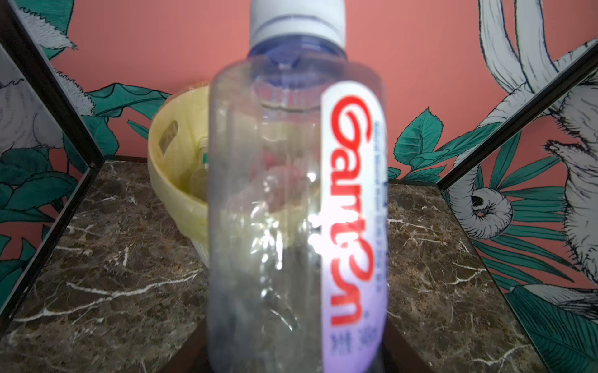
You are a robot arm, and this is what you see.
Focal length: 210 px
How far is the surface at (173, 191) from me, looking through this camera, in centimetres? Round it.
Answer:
roughly 23 centimetres
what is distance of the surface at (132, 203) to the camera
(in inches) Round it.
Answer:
roughly 20 inches
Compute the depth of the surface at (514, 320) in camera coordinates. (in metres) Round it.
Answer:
roughly 0.56 metres
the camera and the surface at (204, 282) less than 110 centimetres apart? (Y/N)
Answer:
Y
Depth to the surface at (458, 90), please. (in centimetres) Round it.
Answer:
roughly 57 centimetres
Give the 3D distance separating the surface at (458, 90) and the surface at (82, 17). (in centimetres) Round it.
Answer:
roughly 85 centimetres
